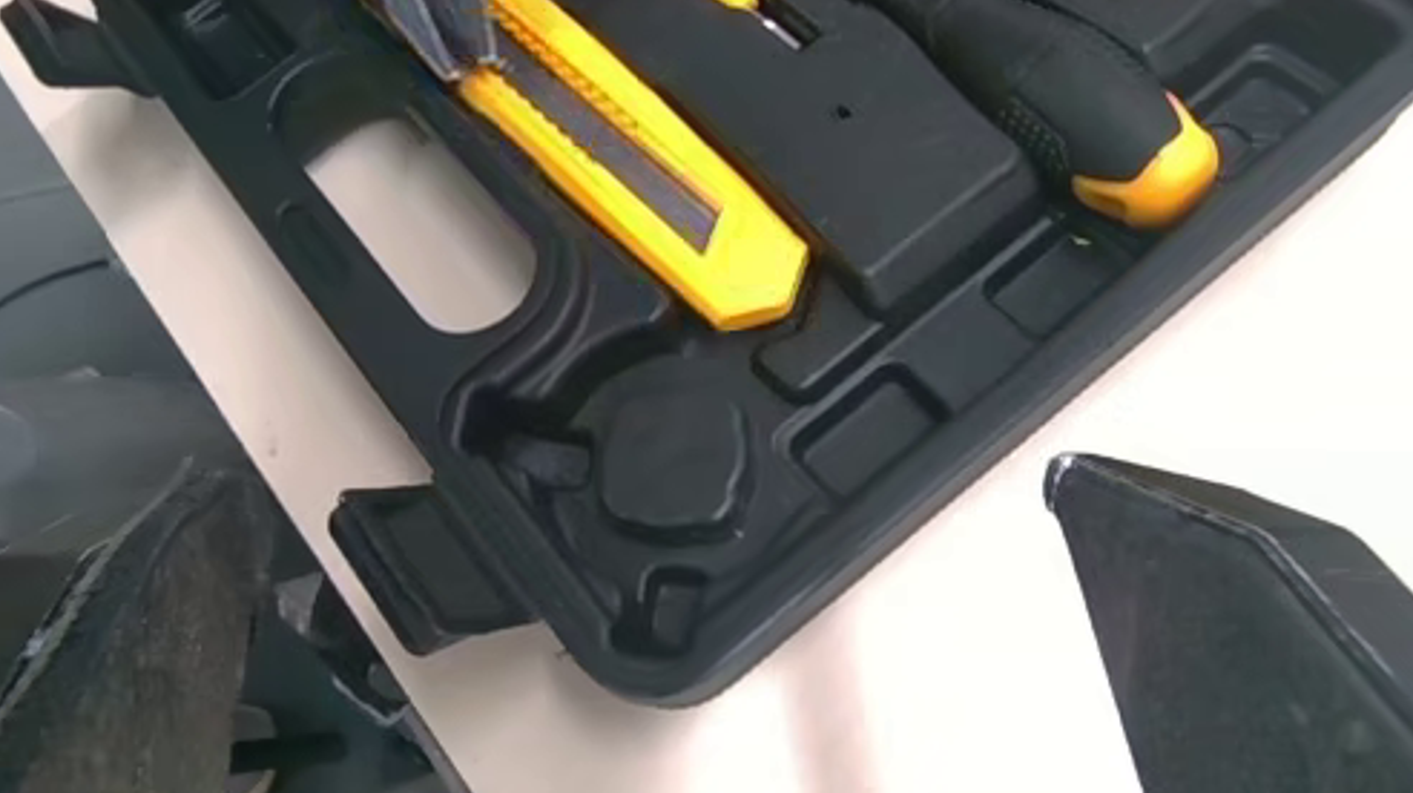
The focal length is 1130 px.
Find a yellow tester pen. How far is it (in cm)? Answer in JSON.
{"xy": [613, 147], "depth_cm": 23.1}
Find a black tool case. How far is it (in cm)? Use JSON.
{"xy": [659, 484], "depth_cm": 20.0}
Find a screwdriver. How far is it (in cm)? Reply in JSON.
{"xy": [1061, 87], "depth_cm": 20.3}
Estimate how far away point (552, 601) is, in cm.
18.8
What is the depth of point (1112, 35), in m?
0.213
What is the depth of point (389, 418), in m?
0.234
